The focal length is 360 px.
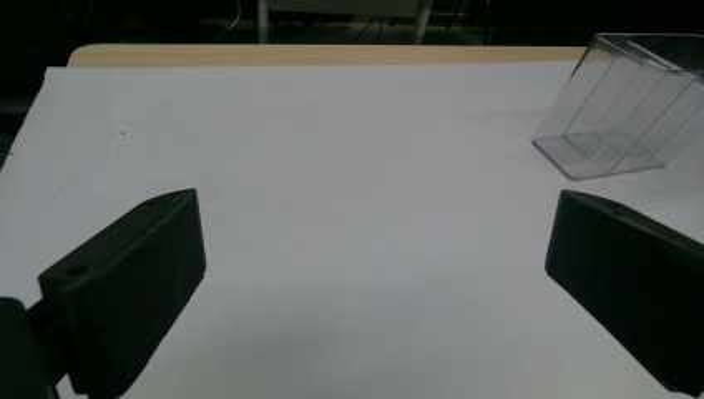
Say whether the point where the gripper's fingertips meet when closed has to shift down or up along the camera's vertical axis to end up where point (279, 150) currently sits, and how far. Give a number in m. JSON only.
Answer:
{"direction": "up", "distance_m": 0.045}

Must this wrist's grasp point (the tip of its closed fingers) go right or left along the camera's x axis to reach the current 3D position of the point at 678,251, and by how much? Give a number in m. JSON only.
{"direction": "right", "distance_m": 0.049}

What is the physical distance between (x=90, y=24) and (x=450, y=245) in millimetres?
1713

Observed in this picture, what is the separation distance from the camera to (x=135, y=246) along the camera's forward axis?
6.3 centimetres

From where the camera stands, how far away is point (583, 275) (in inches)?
3.36

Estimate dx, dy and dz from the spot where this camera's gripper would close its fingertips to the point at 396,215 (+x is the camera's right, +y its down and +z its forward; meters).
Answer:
(0.021, 0.005, 0.139)

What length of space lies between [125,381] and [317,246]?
162 mm

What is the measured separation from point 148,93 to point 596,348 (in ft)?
1.241

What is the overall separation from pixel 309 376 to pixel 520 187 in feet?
0.731

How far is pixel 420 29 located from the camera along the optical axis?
1.647 m

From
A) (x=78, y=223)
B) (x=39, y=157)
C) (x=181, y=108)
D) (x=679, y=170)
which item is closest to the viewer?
(x=78, y=223)

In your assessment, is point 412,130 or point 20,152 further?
point 412,130

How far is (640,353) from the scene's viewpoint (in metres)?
0.073

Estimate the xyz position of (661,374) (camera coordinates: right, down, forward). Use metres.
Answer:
(0.060, 0.034, 0.068)

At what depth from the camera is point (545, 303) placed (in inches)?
8.58

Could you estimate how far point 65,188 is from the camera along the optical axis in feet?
0.742

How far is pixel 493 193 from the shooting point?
0.284 meters

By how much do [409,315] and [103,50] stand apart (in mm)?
422

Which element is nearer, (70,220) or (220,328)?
(220,328)

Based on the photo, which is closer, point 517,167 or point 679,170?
point 517,167

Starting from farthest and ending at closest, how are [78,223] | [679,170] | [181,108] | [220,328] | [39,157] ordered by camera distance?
[679,170] → [181,108] → [39,157] → [78,223] → [220,328]

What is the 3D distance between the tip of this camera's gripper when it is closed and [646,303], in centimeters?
6.5

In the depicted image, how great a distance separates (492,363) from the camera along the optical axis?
0.187 m

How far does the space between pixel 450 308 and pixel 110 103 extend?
305mm

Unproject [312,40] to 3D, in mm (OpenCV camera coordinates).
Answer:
(-191, -805, 1825)

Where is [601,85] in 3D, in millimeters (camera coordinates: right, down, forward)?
(199, -90, 282)

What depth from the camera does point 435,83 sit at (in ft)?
1.309
